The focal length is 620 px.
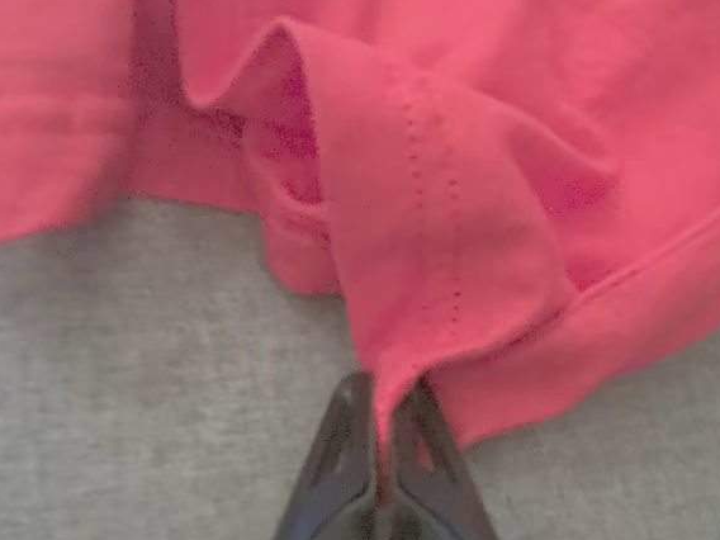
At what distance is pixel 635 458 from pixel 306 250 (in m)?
0.074

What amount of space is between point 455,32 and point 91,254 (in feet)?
0.246

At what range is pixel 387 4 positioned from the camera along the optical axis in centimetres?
11.9

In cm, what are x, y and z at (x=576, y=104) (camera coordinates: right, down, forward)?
(4.4, -3.4, 12.9)

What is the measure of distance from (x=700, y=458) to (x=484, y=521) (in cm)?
7.0

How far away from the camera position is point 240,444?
0.096 metres

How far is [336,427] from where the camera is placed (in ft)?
0.282

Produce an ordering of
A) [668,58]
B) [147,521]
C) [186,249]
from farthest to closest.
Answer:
[668,58], [186,249], [147,521]

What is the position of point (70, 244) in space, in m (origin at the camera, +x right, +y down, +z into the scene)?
(-0.048, -0.004, 0.106)

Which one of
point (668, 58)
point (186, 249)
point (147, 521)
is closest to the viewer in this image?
point (147, 521)

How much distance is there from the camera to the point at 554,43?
0.426 feet

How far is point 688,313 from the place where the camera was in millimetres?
101

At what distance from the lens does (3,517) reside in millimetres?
83

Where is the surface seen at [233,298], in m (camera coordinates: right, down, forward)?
(-0.022, 0.005, 0.108)

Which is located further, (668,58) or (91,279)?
(668,58)

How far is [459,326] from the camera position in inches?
3.76

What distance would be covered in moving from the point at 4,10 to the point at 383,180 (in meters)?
0.055

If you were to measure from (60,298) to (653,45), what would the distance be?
0.411 ft

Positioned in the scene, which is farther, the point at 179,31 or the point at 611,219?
the point at 611,219

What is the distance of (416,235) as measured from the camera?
0.092m

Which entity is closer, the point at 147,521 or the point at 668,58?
the point at 147,521

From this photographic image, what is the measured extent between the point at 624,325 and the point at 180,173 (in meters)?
0.080

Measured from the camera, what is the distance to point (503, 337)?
93mm
